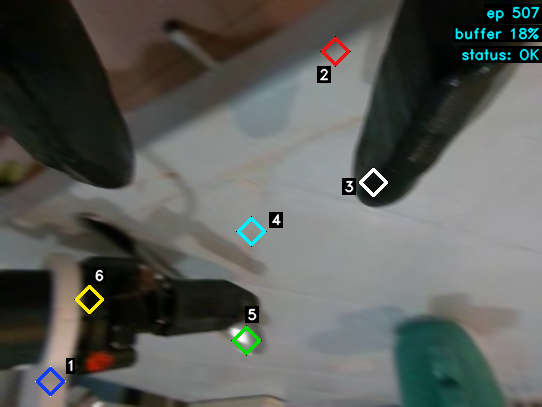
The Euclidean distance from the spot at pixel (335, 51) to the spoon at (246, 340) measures 0.237 m.
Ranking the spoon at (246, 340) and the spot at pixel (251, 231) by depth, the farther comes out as the spoon at (246, 340).
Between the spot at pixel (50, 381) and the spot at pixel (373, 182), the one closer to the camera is the spot at pixel (373, 182).
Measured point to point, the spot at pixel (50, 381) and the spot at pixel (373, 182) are 0.161 m apart.
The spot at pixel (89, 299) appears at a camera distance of 0.167 m.
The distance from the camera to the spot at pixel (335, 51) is 0.117 m.
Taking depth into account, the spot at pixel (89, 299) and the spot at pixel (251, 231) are 0.090 m apart.
